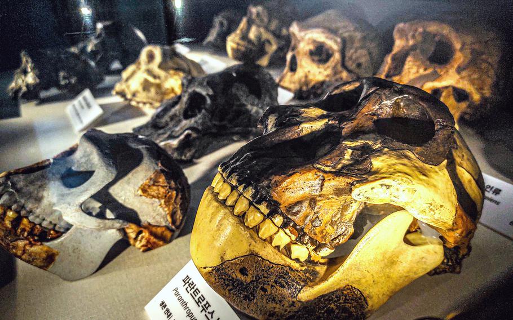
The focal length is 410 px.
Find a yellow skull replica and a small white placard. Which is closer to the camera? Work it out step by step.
Yellow skull replica: at (446, 63), depth ≈ 46.3 cm
Small white placard: at (83, 110), depth ≈ 61.6 cm
Comparison: 46.3 < 61.6
Closer: yellow skull replica
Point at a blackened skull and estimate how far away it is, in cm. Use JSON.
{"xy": [212, 111], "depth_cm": 48.7}
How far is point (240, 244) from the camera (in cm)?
26.8
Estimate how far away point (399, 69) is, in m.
0.511
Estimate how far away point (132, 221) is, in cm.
36.0
